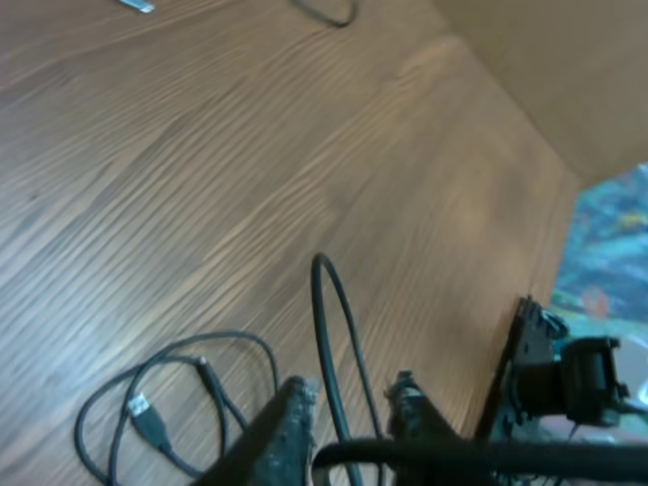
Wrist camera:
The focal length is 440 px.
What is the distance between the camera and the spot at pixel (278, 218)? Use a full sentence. The distance from the camera to the spot at pixel (278, 218) is 47.9 cm.
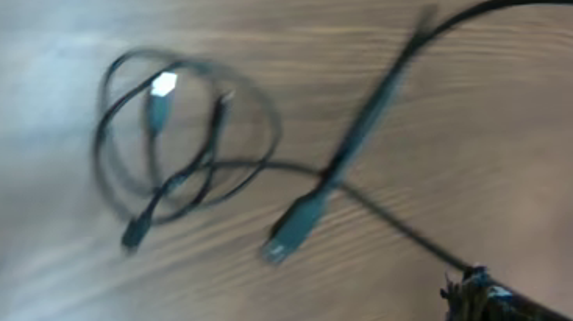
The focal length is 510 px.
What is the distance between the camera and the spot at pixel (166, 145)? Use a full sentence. The distance from the camera to the spot at pixel (166, 145) is 41.6 cm.
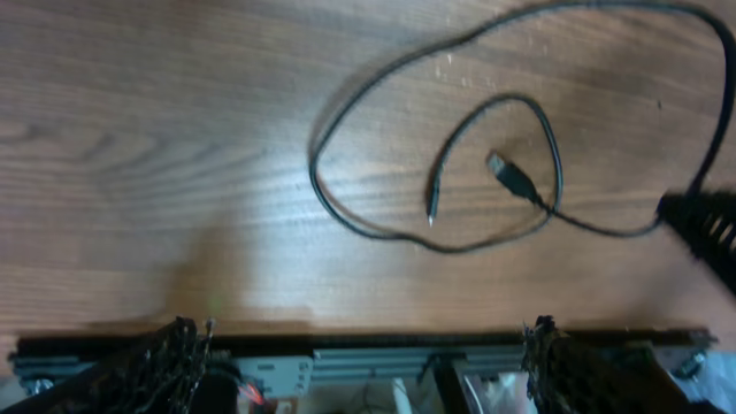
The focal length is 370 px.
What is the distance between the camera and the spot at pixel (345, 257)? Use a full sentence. The distance from the camera to the spot at pixel (345, 257) is 32.3 cm.
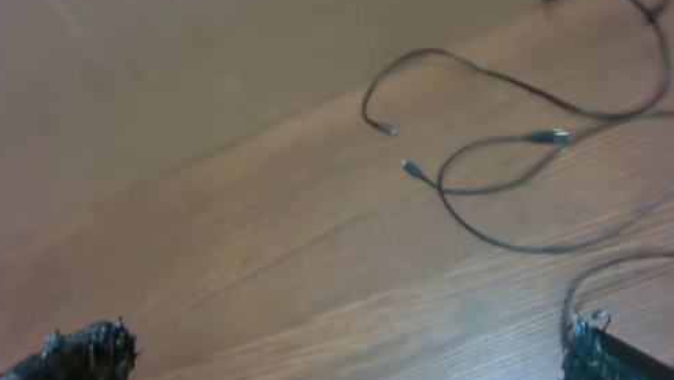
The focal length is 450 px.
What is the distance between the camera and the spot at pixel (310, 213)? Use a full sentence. The distance from the camera to the spot at pixel (310, 213) is 61.4 cm.
